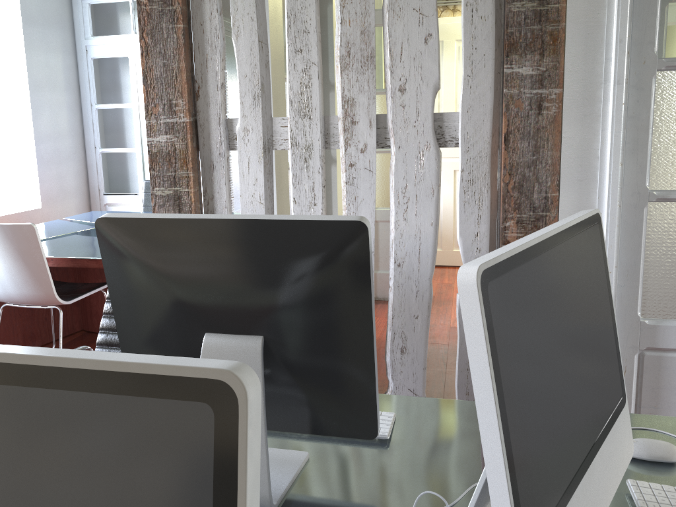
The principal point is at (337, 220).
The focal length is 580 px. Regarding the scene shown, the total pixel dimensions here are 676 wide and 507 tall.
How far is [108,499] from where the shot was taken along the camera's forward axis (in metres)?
0.37

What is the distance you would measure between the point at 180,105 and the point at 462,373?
1410mm

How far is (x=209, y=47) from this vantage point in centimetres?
211

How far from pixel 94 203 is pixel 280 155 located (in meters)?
4.12

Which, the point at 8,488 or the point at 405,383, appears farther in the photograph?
the point at 405,383

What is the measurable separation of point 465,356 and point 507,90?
0.93m

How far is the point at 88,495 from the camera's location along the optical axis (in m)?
0.37

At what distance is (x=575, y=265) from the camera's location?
83 centimetres

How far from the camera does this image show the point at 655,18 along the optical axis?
1791 millimetres

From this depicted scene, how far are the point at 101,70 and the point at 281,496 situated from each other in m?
5.96

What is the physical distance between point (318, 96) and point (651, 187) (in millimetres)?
1143

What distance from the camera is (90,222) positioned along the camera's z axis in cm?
457

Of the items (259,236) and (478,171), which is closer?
(259,236)

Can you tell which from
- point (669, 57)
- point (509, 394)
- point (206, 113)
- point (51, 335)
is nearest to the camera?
point (509, 394)

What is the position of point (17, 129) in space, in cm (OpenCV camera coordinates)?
(-286, -82, 522)

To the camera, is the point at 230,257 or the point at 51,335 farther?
the point at 51,335

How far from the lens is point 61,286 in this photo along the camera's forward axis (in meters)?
3.46

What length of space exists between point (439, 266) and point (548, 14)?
3956 mm

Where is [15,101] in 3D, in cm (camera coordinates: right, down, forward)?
(-286, -105, 518)

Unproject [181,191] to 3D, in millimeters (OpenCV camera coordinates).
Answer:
(-586, -111, 2184)

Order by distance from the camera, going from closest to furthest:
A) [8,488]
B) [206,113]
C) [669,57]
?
[8,488]
[669,57]
[206,113]

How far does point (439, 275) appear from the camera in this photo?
527 centimetres

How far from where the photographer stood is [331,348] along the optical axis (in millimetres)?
984
